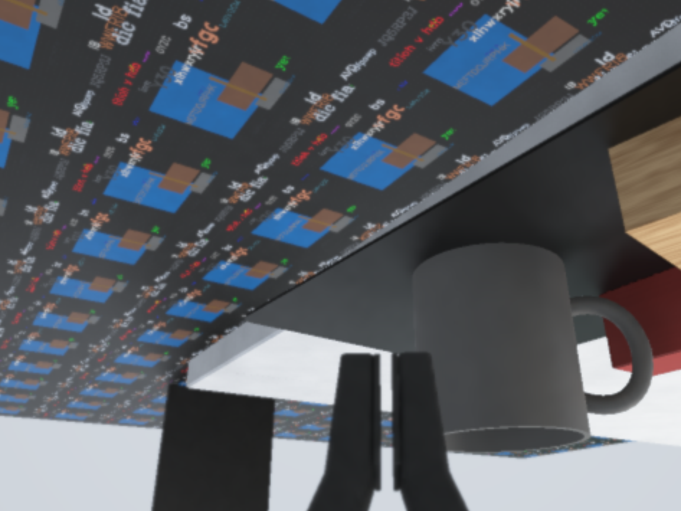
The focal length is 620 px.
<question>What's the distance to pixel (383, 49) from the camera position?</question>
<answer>105.7 centimeters or so.</answer>
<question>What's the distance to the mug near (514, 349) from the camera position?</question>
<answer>28.1 centimeters or so.</answer>
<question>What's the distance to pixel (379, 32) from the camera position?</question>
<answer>102.2 centimeters or so.</answer>
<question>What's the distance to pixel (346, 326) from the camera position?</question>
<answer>42.3 centimeters or so.</answer>
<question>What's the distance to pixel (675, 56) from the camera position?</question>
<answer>20.7 centimeters or so.</answer>
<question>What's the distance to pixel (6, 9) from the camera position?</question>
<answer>100.6 centimeters or so.</answer>
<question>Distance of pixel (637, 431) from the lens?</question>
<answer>Its depth is about 83.5 centimeters.</answer>
